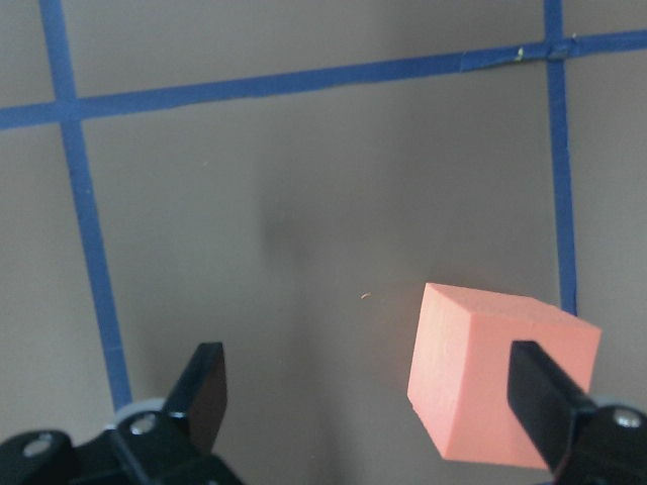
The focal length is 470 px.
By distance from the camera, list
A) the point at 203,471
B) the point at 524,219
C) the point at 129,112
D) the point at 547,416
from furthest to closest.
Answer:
the point at 524,219
the point at 129,112
the point at 547,416
the point at 203,471

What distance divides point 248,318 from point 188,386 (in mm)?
136

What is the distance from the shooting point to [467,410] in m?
0.207

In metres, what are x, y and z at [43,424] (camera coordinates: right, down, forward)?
(-0.154, 0.099, 0.252)

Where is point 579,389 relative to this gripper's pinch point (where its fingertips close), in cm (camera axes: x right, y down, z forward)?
(4.9, -0.3, -4.5)

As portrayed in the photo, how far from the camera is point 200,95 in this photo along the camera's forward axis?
0.237 m

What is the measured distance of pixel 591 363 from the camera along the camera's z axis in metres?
0.206

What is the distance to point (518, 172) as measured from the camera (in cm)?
25.8

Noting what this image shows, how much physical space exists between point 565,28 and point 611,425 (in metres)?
0.224

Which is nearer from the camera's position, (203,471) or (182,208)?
(203,471)

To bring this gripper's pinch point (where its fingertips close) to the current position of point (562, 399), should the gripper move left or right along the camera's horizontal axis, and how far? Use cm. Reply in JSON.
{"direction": "right", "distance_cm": 4.3}

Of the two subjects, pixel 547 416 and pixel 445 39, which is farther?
pixel 445 39

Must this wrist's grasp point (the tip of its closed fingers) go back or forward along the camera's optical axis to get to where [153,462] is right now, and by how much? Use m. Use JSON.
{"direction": "back", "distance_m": 0.071}

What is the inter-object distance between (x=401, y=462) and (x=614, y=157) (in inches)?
8.28

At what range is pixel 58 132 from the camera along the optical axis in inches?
9.24

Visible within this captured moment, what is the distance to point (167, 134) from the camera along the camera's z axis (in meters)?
0.239

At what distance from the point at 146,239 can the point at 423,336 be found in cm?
15.5

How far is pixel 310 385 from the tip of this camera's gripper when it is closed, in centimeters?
11.4

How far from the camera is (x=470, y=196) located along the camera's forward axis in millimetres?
257

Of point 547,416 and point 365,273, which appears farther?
point 365,273

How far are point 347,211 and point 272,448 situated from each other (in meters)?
0.139

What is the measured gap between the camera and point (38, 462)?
0.089 meters

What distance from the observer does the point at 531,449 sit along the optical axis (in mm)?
208

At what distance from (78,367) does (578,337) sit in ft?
0.809

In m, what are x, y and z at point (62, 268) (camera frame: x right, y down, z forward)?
(-0.139, 0.014, 0.243)

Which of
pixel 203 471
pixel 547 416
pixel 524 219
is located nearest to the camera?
pixel 203 471

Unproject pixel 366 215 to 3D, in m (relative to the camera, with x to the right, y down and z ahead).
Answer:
(0.019, -0.014, 0.253)
